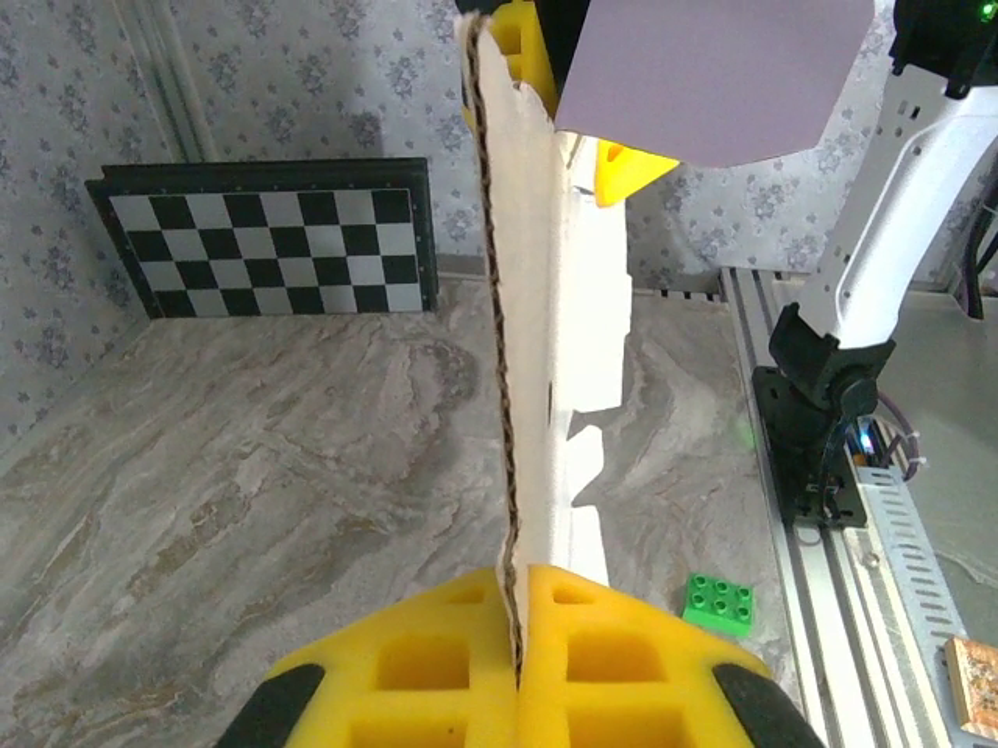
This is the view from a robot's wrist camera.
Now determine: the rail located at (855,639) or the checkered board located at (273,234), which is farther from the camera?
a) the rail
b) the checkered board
b) the checkered board

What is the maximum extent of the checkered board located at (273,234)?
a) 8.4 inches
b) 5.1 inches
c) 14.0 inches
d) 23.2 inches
c) 14.0 inches

